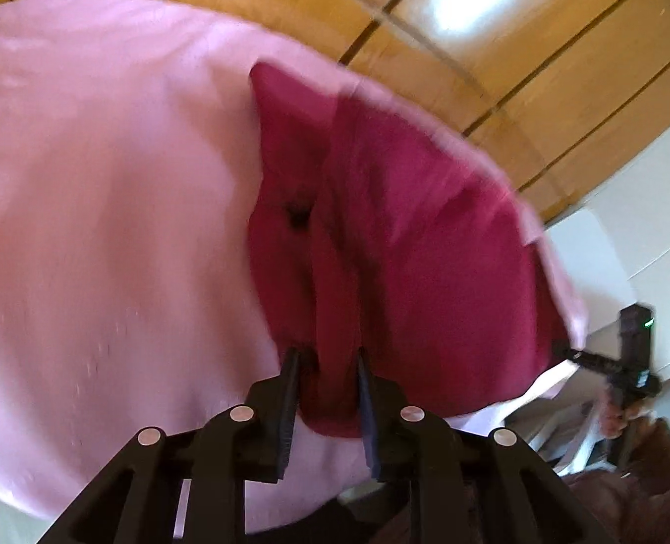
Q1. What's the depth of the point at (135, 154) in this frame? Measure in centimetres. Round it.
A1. Around 14 cm.

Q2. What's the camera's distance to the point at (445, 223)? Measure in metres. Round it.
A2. Around 0.17 m.

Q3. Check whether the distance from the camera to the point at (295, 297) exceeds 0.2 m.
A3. No.

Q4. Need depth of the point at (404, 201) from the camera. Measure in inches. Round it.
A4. Around 6 in.

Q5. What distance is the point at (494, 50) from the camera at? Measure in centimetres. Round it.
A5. Around 45 cm.

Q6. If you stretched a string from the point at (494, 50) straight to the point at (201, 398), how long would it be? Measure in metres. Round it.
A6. Around 0.74 m.

